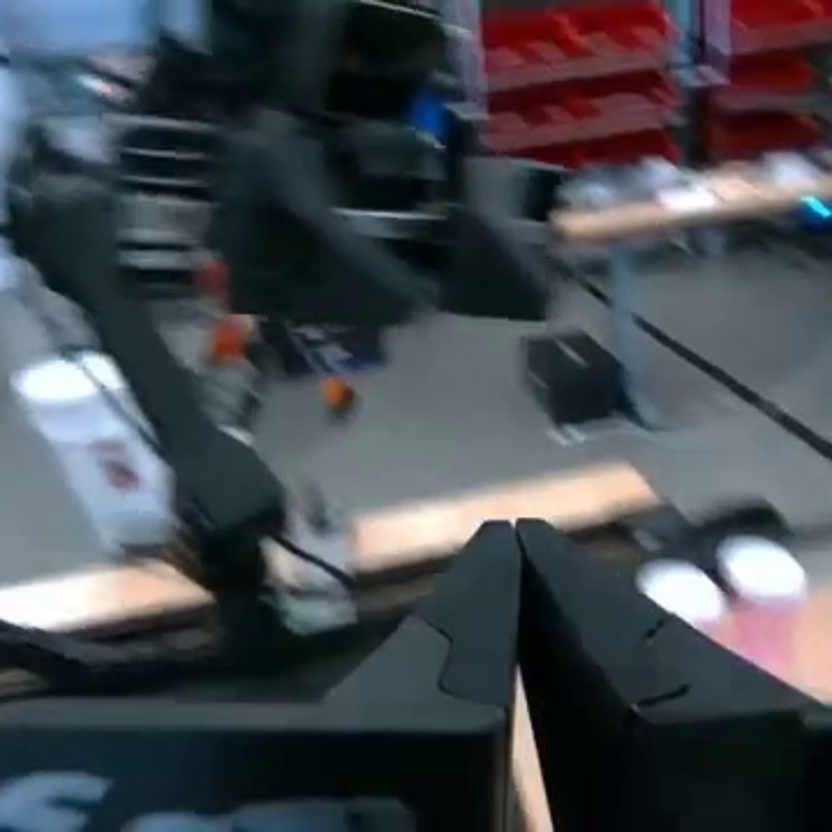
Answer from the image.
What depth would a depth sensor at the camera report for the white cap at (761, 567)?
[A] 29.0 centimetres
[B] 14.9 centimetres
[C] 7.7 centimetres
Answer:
A
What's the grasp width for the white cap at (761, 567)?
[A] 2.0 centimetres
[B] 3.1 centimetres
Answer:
B
